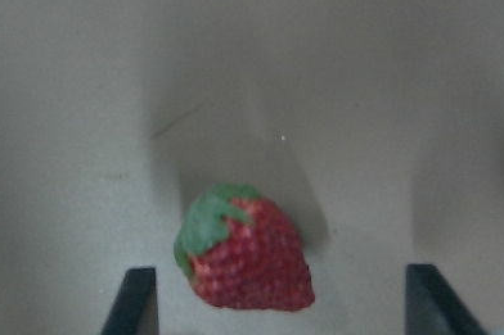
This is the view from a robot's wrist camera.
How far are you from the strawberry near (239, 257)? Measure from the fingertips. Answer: Distance is 2.1cm.
